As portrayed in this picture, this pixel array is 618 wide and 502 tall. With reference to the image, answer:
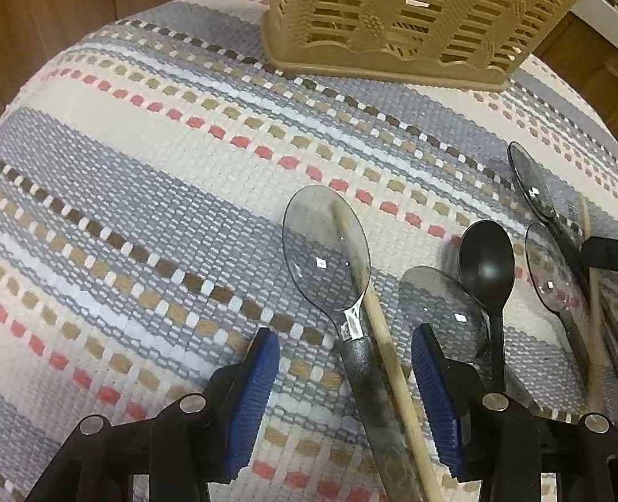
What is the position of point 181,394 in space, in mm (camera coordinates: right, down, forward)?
(-48, 52, 117)

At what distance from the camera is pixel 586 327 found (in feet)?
0.531

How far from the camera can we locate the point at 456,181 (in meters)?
0.179

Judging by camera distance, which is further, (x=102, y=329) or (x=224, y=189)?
(x=224, y=189)

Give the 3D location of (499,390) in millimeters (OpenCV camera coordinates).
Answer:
(83, 62, 131)

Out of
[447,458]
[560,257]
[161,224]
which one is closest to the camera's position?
[447,458]

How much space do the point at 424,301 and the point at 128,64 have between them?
20.7 cm

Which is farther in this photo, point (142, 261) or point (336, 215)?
point (336, 215)

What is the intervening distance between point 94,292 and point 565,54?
2.105ft

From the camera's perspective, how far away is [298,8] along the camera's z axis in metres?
0.148

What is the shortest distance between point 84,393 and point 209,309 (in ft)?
0.208

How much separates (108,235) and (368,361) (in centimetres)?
12.0

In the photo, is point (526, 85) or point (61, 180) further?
point (526, 85)

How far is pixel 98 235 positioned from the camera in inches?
5.21

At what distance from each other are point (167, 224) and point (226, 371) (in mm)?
73

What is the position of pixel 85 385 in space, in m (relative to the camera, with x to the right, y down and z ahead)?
(-0.088, 0.051, 0.110)

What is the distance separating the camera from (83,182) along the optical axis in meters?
0.139

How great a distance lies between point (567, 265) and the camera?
17.4 centimetres

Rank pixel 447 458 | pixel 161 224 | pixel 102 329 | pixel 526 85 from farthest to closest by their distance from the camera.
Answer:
pixel 526 85, pixel 161 224, pixel 102 329, pixel 447 458

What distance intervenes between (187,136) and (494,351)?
0.174m

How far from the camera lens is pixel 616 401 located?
0.480 feet

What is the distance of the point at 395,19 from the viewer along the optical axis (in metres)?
0.156

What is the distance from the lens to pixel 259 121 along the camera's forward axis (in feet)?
0.552
